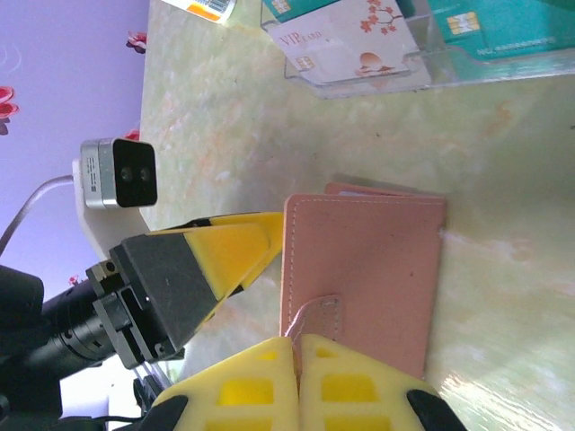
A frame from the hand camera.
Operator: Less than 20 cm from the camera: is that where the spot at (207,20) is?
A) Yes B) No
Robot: B
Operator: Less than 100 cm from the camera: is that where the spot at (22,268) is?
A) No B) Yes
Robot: B
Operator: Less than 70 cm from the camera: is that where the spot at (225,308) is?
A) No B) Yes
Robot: B
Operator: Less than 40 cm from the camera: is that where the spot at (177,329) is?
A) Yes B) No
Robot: A
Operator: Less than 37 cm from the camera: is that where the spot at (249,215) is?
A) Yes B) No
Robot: A
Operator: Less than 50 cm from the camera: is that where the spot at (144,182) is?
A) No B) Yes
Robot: B
